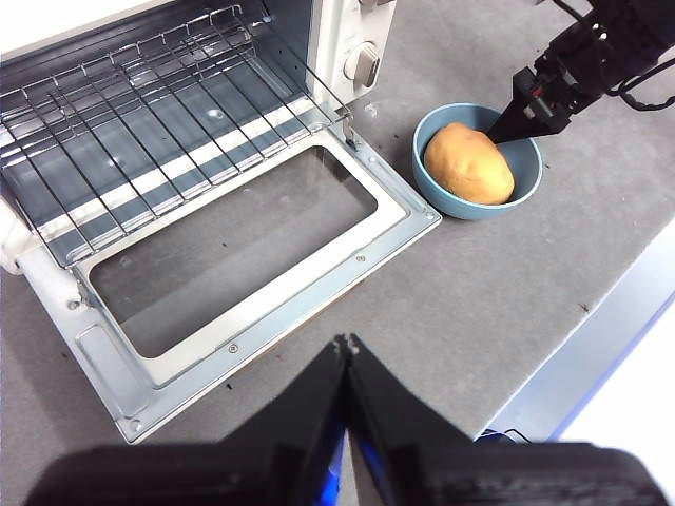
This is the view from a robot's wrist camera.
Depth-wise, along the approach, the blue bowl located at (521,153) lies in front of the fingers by 0.361 meters.
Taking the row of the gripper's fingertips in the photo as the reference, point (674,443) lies below it.
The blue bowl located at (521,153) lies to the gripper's right.
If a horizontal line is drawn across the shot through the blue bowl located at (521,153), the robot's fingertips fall below it.
